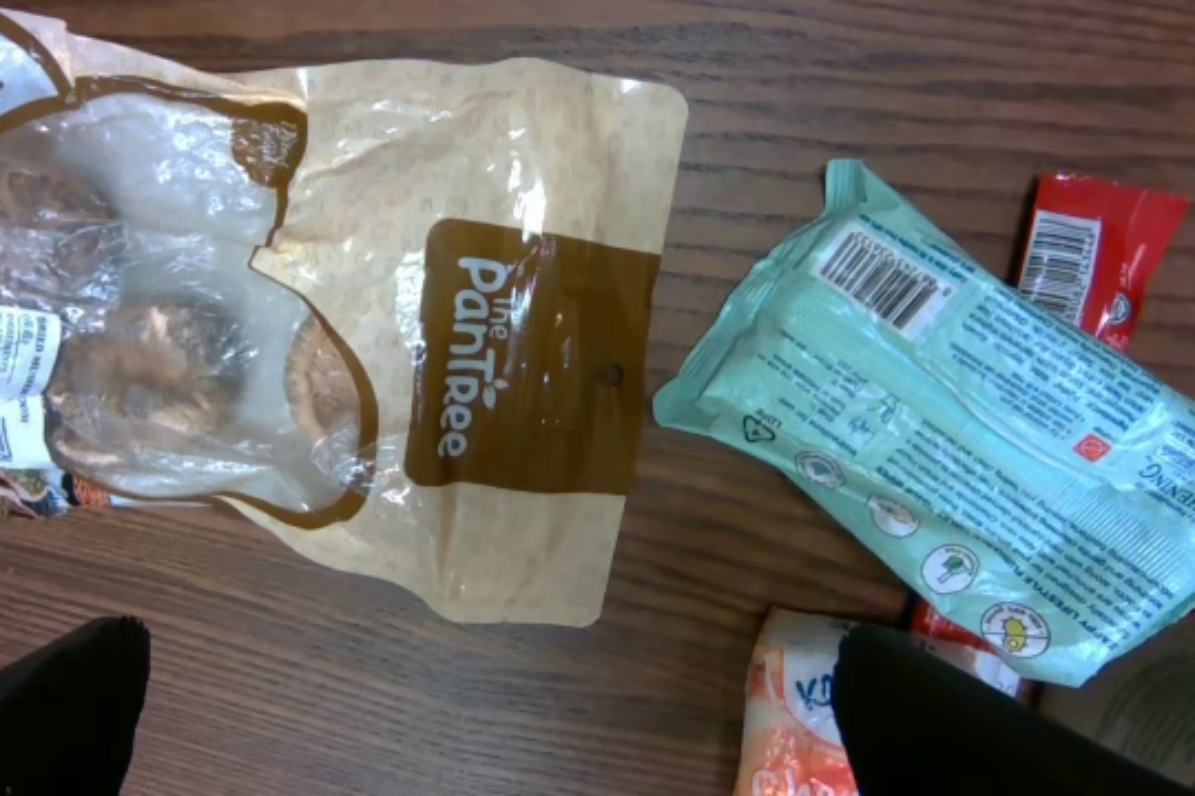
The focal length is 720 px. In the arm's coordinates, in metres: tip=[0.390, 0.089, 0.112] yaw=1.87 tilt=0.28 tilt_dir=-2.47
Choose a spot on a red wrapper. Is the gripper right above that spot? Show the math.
Red wrapper: at (1103, 222)
Spot straight below the gripper: (534, 460)
Gap right in the picture ≈ 0.140 m
Gap up in the picture ≈ 0.065 m
Picture right, in the arm's axes = (cos(yaw), sin(yaw)) = (cos(1.87), sin(1.87)) = (-0.295, 0.956)
Picture up, in the arm's axes = (-sin(yaw), cos(yaw)) = (-0.956, -0.295)
Move = gap right * picture right + gap up * picture up = 0.140 * (-0.295, 0.956) + 0.065 * (-0.956, -0.295) = (-0.103, 0.115) m
New position = tip + move = (0.390, 0.089) + (-0.103, 0.115) = (0.287, 0.204) m
Distance to move = sqrt((-0.103)^2 + 0.115^2) = 0.154 m
Lined up (within 0.02 m)? 0.154 >= 0.02, so no
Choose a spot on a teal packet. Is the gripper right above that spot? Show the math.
Teal packet: at (983, 441)
Spot straight below the gripper: (534, 460)
Gap right in the picture ≈ 0.105 m
Gap up in the picture ≈ 0.012 m
Picture right, in the arm's axes = (cos(yaw), sin(yaw)) = (cos(1.87), sin(1.87)) = (-0.295, 0.956)
Picture up, in the arm's axes = (-sin(yaw), cos(yaw)) = (-0.956, -0.295)
Move = gap right * picture right + gap up * picture up = 0.105 * (-0.295, 0.956) + 0.012 * (-0.956, -0.295) = (-0.042, 0.097) m
New position = tip + move = (0.390, 0.089) + (-0.042, 0.097) = (0.348, 0.186) m
Distance to move = sqrt((-0.042)^2 + 0.097^2) = 0.106 m
Lined up (within 0.02 m)? 0.106 >= 0.02, so no
